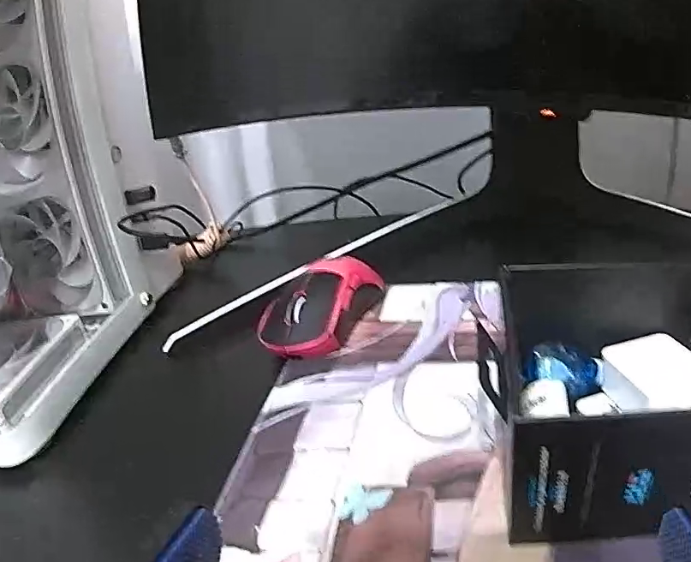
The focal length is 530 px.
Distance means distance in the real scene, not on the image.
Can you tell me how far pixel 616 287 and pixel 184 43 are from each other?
347mm

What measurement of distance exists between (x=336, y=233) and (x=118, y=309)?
9.43 inches

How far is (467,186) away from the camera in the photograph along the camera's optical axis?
0.548 metres

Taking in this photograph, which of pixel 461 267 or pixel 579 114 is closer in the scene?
pixel 579 114

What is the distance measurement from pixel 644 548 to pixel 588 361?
11.2 centimetres

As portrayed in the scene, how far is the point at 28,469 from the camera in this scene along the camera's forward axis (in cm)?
29.3

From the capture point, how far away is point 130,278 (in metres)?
0.422

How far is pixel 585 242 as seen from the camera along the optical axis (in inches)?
17.17

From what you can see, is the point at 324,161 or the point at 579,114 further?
the point at 324,161

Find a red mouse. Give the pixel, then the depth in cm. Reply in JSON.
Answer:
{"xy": [320, 317], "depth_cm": 33.8}

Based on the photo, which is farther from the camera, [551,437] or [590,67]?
[590,67]

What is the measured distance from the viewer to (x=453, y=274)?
418mm

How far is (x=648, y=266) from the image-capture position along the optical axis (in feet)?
0.773

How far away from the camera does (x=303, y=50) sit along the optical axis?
352mm

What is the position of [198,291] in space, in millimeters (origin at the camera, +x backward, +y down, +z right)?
(-482, 7, -139)

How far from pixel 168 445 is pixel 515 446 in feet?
0.698

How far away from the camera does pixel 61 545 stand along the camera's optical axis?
231 millimetres

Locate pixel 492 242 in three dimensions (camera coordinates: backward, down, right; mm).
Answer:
(-464, -37, 132)

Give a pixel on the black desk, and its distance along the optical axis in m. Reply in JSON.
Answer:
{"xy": [42, 512], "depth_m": 0.255}
